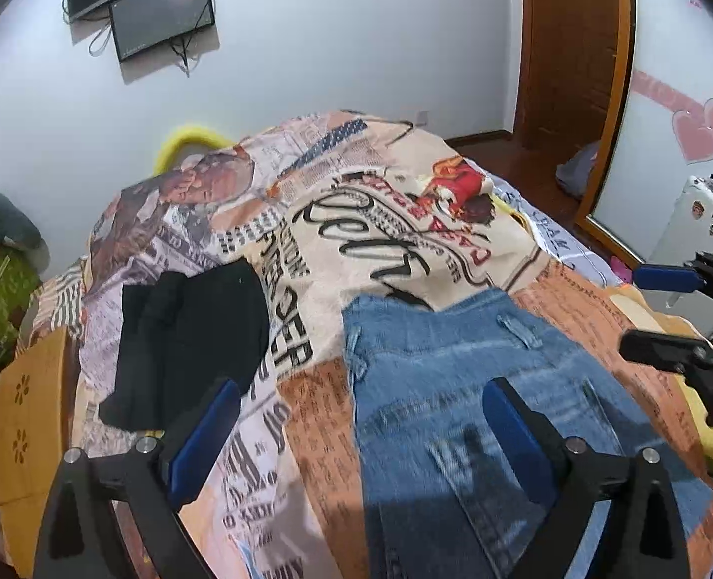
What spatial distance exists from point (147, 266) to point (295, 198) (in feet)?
0.976

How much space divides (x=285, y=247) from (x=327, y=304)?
0.513ft

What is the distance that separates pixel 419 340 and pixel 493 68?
7.300 feet

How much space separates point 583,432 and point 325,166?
0.553m

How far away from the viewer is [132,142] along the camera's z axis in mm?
914

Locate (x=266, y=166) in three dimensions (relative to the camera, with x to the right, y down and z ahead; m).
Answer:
(-0.179, -0.245, 0.556)

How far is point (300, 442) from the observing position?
21.2 cm

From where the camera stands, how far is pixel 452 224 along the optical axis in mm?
409

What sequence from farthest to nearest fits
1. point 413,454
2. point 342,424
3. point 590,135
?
point 590,135 → point 342,424 → point 413,454

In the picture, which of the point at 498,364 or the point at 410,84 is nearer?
the point at 498,364

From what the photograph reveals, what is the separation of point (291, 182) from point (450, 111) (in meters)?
1.622

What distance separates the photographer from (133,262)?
0.436 metres

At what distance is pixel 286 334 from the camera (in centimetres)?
28.5

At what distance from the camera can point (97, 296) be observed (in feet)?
1.302

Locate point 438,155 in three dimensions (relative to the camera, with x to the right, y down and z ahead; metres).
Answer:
(0.150, -0.248, 0.512)

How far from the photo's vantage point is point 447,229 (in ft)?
1.306

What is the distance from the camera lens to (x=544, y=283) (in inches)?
13.78

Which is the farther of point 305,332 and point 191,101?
point 191,101

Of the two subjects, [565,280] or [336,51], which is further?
[336,51]

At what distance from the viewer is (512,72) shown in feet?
5.155

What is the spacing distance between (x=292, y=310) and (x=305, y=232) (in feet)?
0.422

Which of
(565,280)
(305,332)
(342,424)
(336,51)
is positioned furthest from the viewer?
(336,51)

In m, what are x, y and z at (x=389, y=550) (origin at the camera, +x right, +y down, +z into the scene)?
(0.016, 0.132, 0.112)
